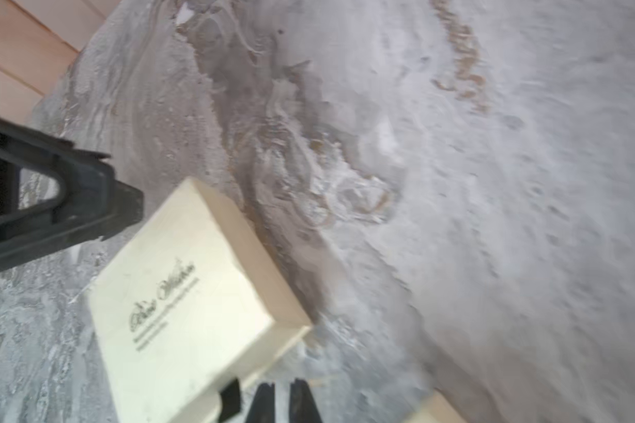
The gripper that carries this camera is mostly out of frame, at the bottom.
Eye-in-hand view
Query: With a tolerance of 0.02 metres, is the gripper pointed at the box seen at x=199, y=316? Answer yes or no.
Result: no
Query: Along the gripper's axis, how far is the box seen at x=199, y=316 ahead of the jaws?
Result: around 0.038 metres
